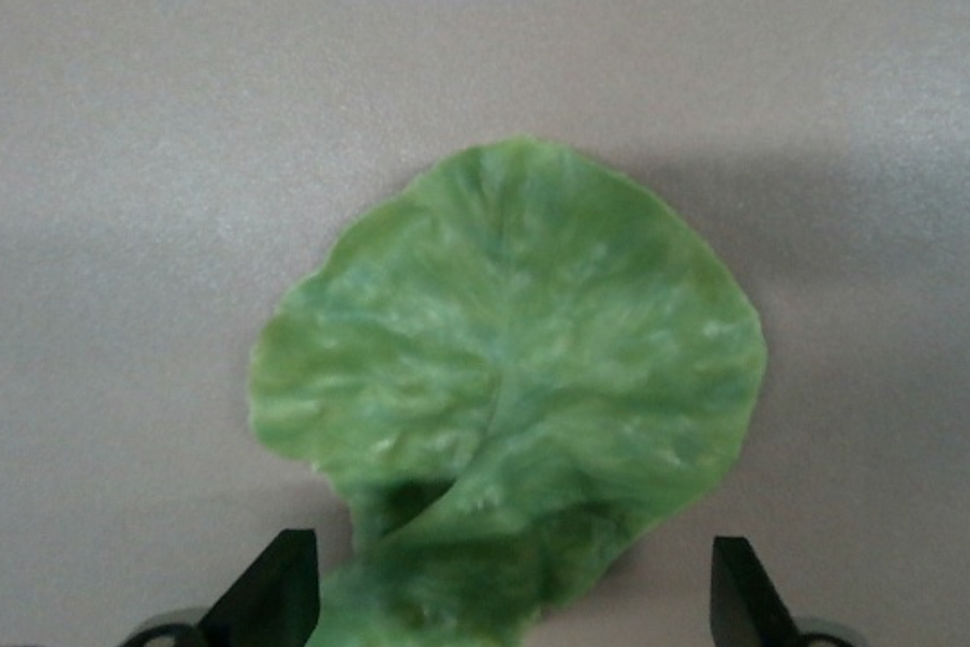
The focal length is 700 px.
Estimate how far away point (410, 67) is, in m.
0.17
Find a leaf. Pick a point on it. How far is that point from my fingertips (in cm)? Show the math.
Where the fingertips would meet: pixel (515, 571), depth ≈ 16.4 cm
Leaf: pixel (509, 390), depth ≈ 17.1 cm
Forward = object depth − fingertip depth = 17.1 − 16.4 = 0.7 cm
Right of the fingertips ≈ -0.2 cm
Down from the fingertips ≈ -4.2 cm
Straight-line distance = √(forward² + right² + down²) = √(0.7² + (-0.2)² + (-4.2)²) = 4.3 cm
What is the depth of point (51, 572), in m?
0.18
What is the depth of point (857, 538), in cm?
18.5
